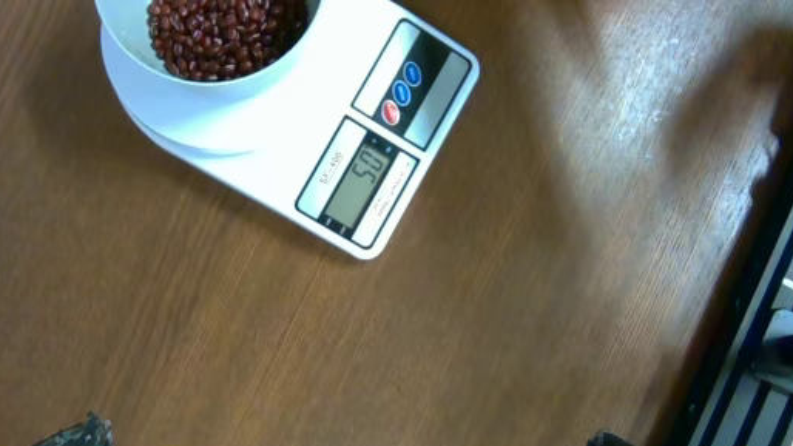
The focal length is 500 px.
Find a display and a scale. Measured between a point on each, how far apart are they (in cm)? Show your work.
Display: at (364, 175), depth ≈ 31.7 cm
Scale: at (324, 147), depth ≈ 31.4 cm
Offset across the image ≈ 3.0 cm
Depth offset = 31.7 - 31.4 = 0.3 cm
Straight-line distance = √(offset across the image² + depth offset²) = √(3.0² + 0.3²) = 3.0 cm
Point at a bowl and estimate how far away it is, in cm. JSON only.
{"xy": [122, 25], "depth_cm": 26.5}
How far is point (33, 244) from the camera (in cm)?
33.0
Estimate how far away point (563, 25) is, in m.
0.344
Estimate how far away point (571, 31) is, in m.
0.344
